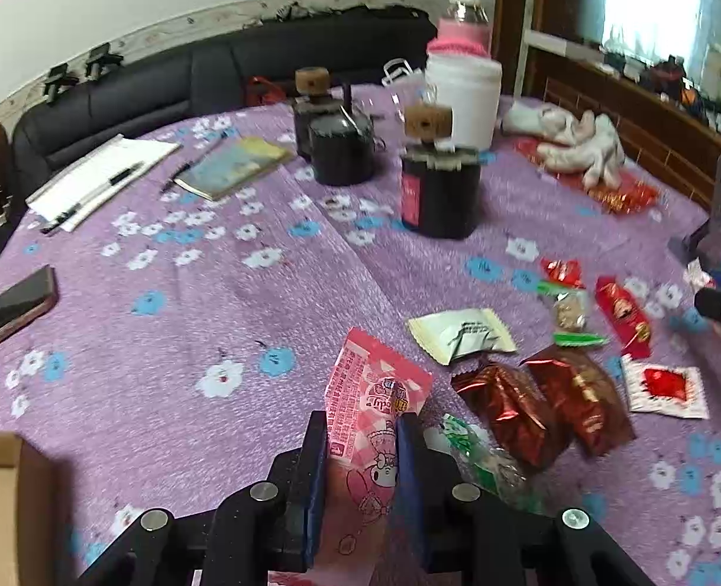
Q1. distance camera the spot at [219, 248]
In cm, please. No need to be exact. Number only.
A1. 26

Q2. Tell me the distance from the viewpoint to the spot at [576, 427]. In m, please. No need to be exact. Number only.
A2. 0.14

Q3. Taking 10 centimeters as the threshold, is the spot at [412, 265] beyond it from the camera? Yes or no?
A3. yes

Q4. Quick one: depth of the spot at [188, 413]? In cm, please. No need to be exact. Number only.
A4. 17

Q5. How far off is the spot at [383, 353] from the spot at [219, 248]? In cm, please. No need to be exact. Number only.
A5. 18

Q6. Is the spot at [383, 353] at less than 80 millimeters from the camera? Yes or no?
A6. no

